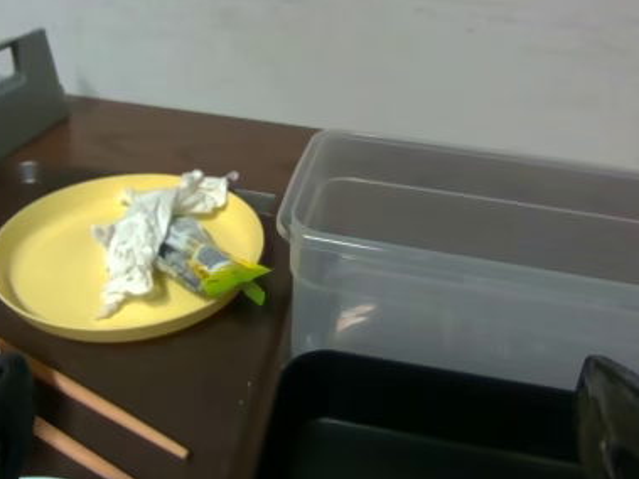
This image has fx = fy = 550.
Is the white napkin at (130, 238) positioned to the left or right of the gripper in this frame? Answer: left
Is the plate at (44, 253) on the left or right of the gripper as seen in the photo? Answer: left
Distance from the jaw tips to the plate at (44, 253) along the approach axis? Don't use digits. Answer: twenty-seven centimetres
